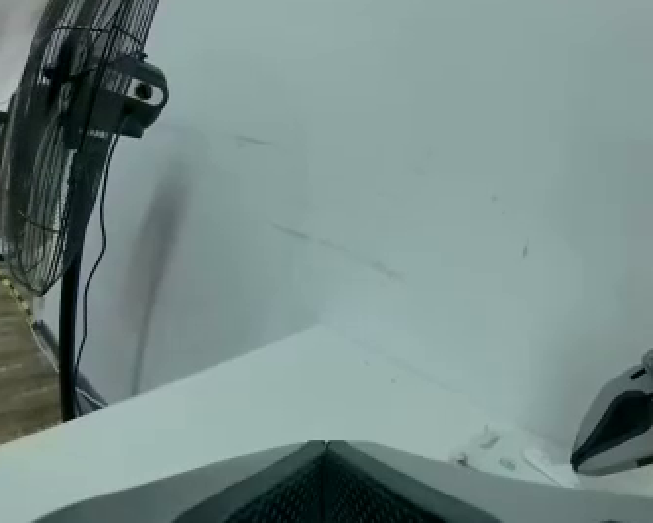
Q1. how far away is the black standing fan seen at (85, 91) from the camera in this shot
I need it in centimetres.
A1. About 36.6 centimetres.

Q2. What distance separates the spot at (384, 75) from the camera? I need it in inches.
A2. About 19.5 inches.

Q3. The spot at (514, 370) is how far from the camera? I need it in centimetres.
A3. About 39.5 centimetres.

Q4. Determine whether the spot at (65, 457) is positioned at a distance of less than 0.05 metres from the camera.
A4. No.

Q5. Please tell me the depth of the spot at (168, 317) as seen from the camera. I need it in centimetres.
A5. About 67.1 centimetres.

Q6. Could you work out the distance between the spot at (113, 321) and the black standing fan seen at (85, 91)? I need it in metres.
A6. About 0.668 metres.

